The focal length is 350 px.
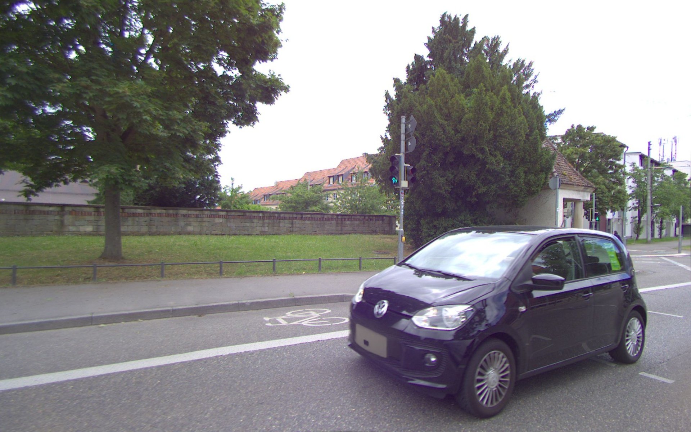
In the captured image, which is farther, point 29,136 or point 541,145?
point 541,145

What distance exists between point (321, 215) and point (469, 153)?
985 centimetres

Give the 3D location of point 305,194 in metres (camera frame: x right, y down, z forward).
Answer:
(-4.21, -2.33, 35.19)

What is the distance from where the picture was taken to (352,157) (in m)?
66.3

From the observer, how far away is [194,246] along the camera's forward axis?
12.2 metres

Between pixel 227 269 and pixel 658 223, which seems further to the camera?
pixel 658 223

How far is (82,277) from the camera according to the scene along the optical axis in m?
6.62

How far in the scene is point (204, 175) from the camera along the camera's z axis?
17.5 m

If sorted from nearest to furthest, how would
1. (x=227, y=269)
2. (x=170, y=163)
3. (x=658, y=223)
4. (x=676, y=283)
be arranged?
(x=170, y=163)
(x=227, y=269)
(x=676, y=283)
(x=658, y=223)

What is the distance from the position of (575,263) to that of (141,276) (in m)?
7.46

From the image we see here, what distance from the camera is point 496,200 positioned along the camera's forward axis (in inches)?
521

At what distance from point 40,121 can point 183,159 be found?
137 inches

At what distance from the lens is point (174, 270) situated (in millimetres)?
7906

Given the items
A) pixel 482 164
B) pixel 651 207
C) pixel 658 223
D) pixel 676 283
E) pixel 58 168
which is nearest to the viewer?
pixel 58 168

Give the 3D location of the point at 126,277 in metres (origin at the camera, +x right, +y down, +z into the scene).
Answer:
(-4.36, 1.11, 6.96)

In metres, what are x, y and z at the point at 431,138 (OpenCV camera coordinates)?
(2.96, -2.76, 12.60)

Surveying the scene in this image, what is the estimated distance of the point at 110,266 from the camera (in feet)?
26.5

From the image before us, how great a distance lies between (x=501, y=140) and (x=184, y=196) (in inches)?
554

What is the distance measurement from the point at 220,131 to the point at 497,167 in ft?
31.4

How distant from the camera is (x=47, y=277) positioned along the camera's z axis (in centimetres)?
663

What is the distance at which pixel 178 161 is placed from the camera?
8295 millimetres

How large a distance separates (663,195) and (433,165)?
139 ft

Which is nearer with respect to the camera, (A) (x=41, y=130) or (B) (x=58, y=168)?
(A) (x=41, y=130)
